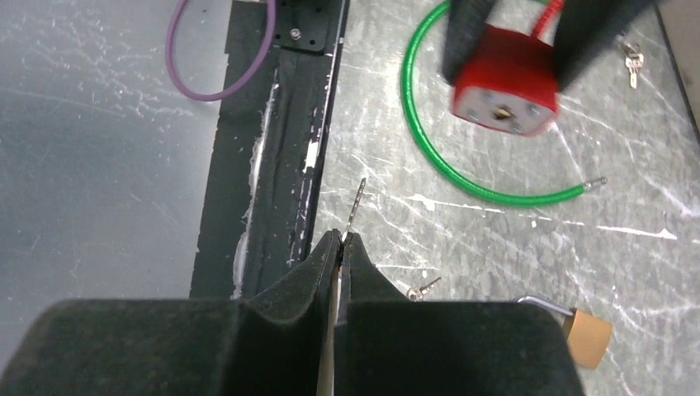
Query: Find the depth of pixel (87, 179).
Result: 0.402 m
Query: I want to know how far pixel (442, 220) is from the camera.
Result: 0.418 m
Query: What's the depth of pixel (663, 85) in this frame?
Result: 0.436 m
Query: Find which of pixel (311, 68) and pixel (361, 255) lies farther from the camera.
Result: Pixel (311, 68)
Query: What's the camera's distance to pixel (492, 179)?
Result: 0.422 m
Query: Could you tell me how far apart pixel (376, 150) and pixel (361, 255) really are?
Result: 0.313 m
